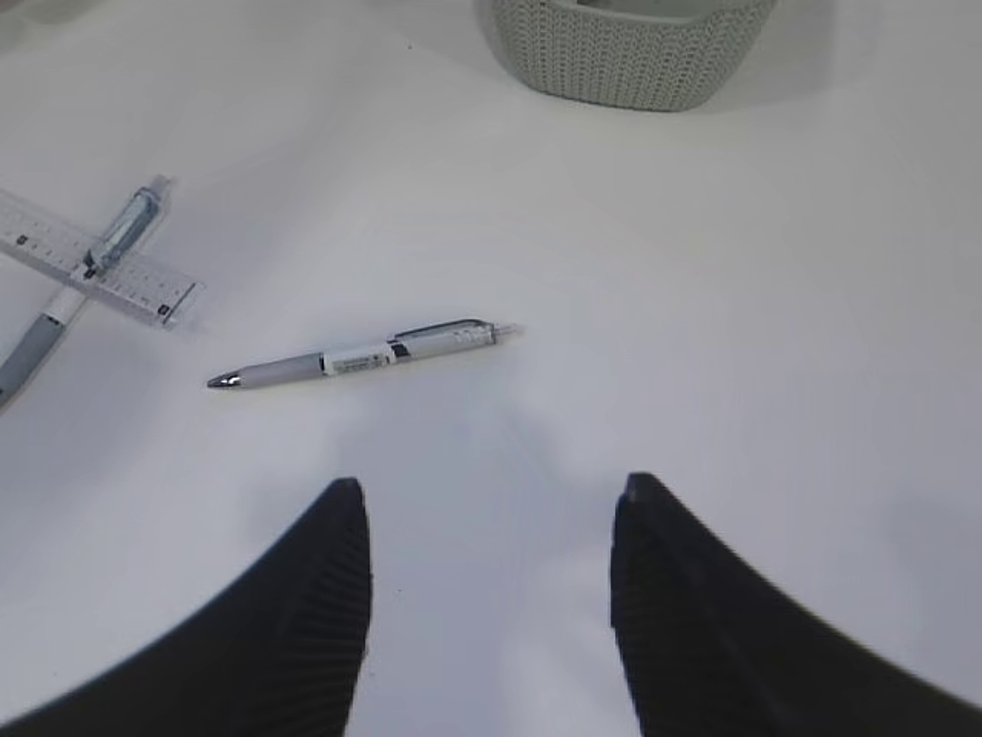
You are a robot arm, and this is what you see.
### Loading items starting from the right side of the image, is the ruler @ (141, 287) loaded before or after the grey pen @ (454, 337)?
after

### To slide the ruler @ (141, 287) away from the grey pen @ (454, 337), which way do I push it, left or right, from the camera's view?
left

